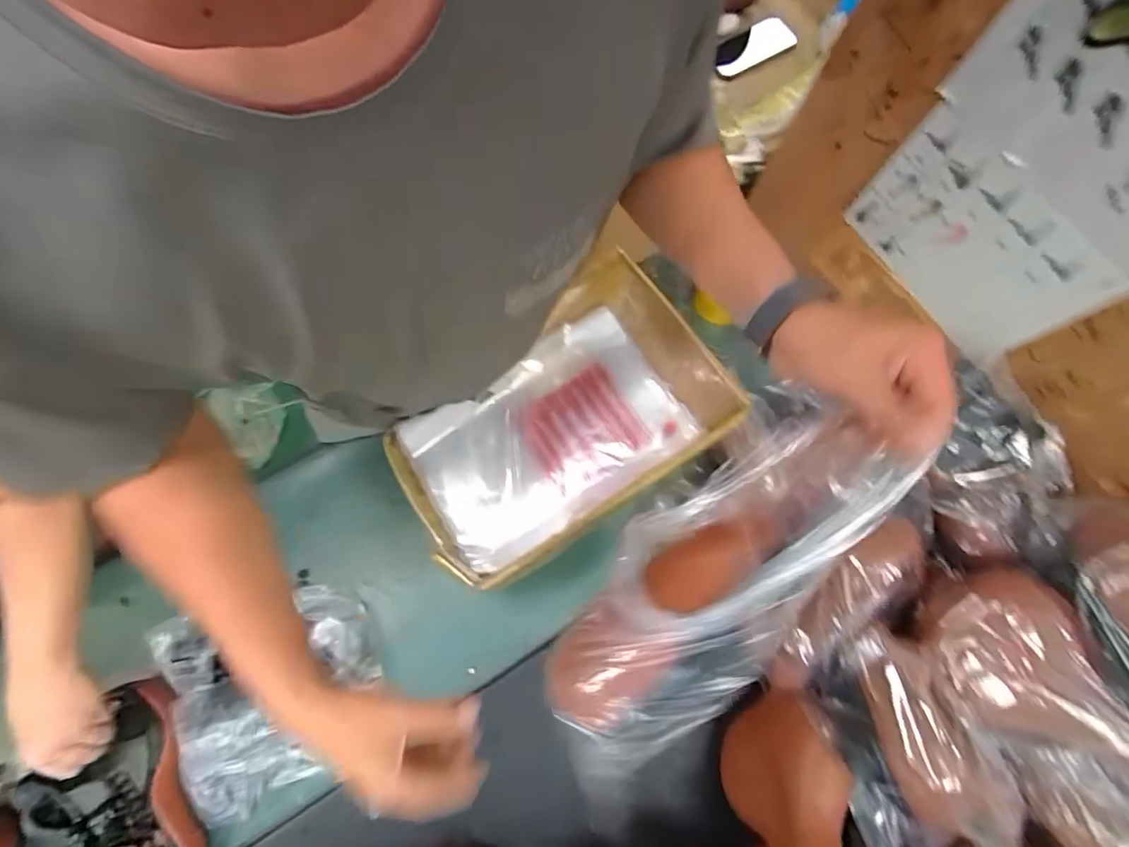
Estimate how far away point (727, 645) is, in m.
0.316
